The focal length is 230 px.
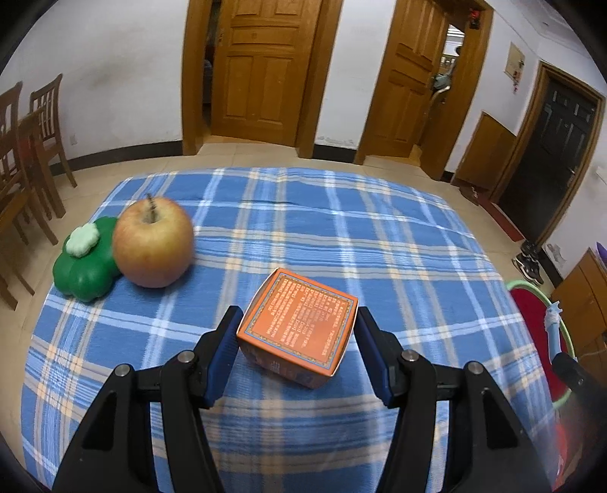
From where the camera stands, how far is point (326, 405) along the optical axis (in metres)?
0.12

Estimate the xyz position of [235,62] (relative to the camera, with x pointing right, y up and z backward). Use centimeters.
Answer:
(-51.6, 149.4, -134.5)

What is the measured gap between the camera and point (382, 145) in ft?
6.54

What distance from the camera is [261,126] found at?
172.3 centimetres

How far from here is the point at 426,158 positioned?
6.745ft

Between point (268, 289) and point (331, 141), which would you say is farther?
point (331, 141)

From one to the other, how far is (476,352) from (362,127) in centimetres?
176.7

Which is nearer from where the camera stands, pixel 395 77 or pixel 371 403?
pixel 371 403

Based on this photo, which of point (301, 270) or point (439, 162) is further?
point (439, 162)

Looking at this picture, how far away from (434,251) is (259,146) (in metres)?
1.79

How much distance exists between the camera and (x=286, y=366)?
10.1 cm

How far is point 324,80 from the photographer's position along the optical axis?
1268mm

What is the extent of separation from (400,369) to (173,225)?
0.16 metres

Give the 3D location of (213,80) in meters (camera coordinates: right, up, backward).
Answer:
(-0.726, 1.416, -1.463)

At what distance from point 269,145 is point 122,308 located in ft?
6.20

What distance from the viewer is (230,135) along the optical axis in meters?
1.80

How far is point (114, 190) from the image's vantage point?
9.68 inches
